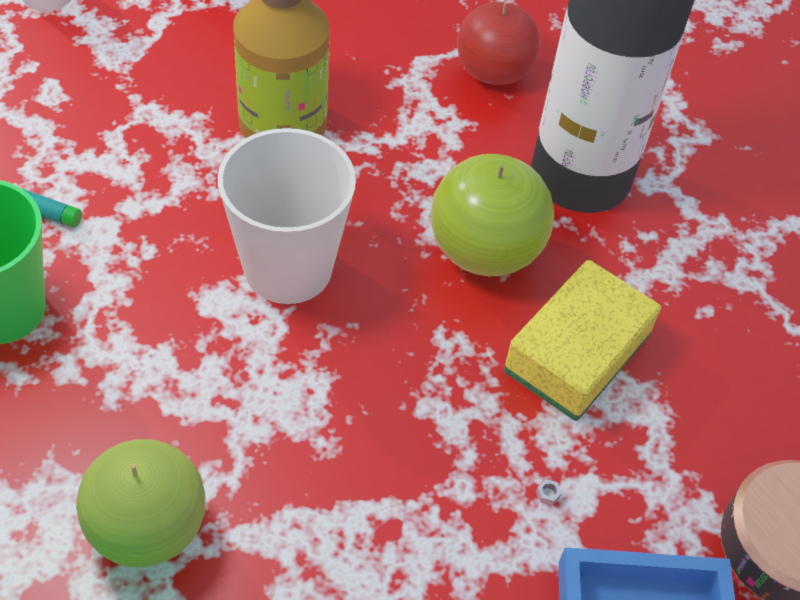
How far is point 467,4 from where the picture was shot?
99.1 centimetres

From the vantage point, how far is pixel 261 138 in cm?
76.3

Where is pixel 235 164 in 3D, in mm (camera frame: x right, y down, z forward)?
(-105, -86, 759)

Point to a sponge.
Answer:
(581, 339)

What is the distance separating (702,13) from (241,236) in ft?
1.586

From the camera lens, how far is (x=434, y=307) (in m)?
0.806

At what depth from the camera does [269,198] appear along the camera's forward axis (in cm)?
80.1

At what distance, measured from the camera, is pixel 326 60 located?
2.740 ft

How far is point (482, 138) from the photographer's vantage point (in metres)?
0.901

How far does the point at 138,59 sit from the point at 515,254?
35.2 centimetres

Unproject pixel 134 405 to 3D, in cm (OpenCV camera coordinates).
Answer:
(-16.6, 6.6, 74.5)

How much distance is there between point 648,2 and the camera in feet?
2.334

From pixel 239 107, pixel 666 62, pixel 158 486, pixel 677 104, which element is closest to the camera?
pixel 158 486

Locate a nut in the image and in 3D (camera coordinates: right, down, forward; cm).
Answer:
(550, 486), at (9.2, 11.4, 72.9)

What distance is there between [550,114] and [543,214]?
8.3cm

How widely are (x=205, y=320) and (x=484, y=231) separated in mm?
192

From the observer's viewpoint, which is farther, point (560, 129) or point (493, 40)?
point (493, 40)

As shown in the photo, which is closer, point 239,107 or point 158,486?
point 158,486

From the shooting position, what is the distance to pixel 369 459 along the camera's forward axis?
2.410ft
